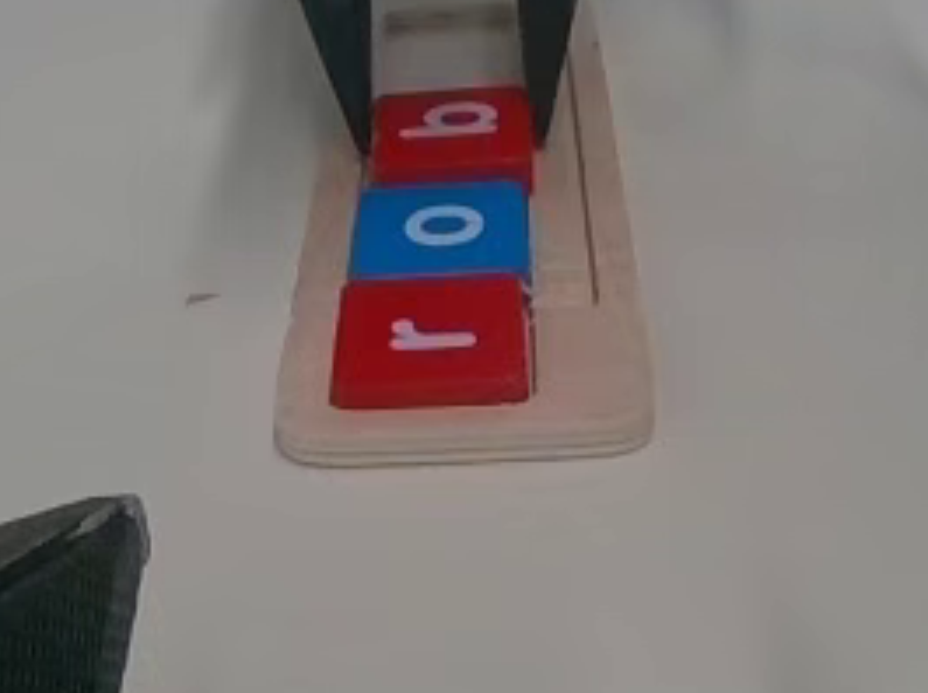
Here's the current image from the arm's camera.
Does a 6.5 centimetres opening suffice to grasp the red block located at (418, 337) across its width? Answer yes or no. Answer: Yes.
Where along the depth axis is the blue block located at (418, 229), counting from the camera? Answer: 25.8 centimetres.
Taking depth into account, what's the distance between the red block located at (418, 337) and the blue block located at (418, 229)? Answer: 3.4 centimetres.
